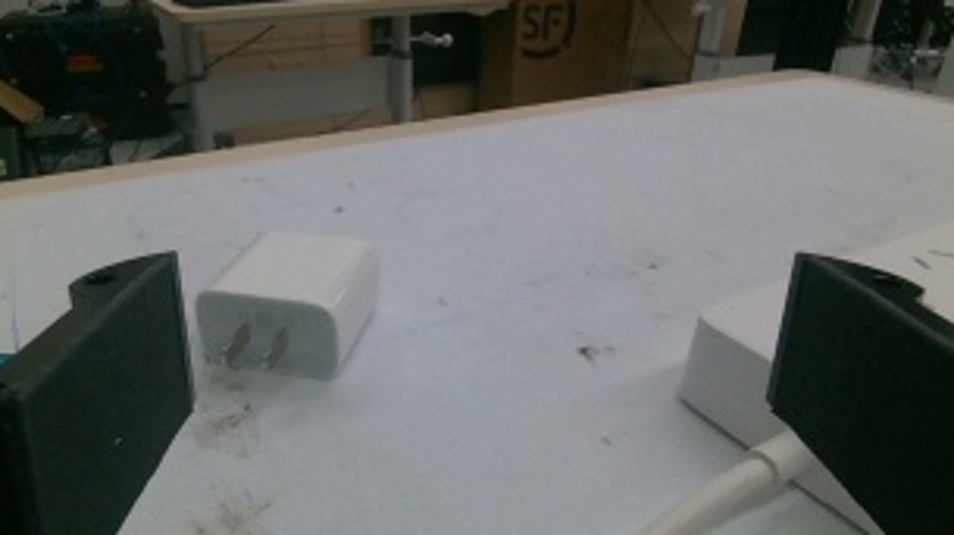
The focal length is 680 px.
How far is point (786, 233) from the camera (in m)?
0.318
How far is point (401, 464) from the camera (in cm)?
18.4
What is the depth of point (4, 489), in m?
0.061
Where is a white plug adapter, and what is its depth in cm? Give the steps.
Position in the image: (283, 311)
Edges: (202, 292), (369, 312)
Apparent size = sqrt((369 - 202)**2 + (312 - 292)**2) = 168 px
True size ~ 5.6 cm
Distance from the camera = focal length * true size / apparent size = 680 * 5.6 / 168 = 22.7 cm
